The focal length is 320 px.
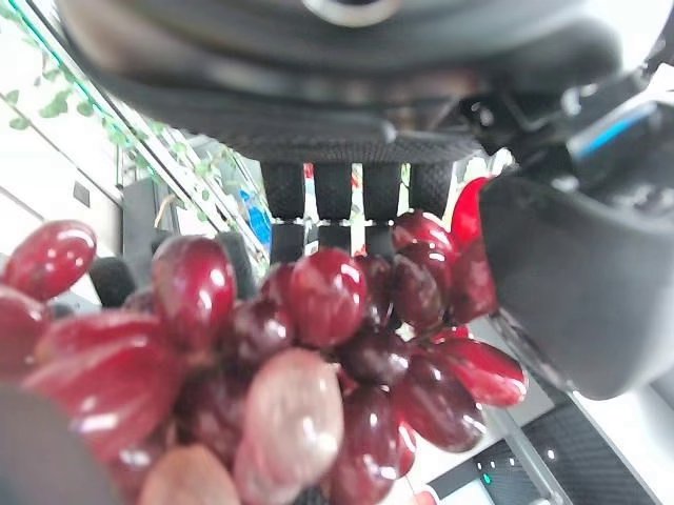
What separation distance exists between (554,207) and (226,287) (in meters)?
0.078

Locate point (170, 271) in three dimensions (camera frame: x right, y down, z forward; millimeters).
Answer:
(-46, 2, 80)

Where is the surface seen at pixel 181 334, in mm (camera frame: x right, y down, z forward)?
(-42, 17, 78)

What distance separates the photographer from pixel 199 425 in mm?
76

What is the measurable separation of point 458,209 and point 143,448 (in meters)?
0.106

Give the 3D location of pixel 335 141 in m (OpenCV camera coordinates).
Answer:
(-0.004, -0.027, 0.071)

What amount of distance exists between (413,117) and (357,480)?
8.5 cm

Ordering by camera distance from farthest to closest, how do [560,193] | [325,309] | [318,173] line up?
1. [318,173]
2. [325,309]
3. [560,193]

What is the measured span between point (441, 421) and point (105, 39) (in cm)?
9.9

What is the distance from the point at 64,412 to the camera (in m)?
0.058

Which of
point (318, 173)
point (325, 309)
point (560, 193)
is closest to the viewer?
point (560, 193)

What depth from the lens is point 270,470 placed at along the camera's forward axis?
0.068 meters

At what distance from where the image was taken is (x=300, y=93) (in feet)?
0.177

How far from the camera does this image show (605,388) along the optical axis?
73mm

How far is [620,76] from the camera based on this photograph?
0.051m

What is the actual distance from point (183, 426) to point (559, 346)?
0.302 feet

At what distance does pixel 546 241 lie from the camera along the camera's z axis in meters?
0.067

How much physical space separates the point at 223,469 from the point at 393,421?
4.3cm

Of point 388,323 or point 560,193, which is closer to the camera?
point 560,193

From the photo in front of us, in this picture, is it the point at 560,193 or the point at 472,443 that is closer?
the point at 560,193

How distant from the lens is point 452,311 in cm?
9.6

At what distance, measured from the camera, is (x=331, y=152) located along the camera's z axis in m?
0.083
